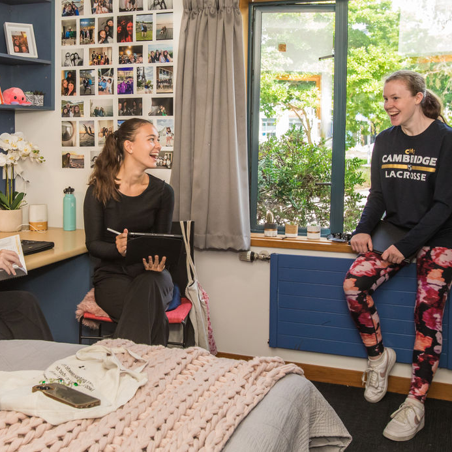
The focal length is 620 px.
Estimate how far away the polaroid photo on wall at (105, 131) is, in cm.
374.6
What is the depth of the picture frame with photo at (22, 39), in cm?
370.7
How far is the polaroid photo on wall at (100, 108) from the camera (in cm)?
374.4
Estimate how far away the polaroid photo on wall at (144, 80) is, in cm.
362.3
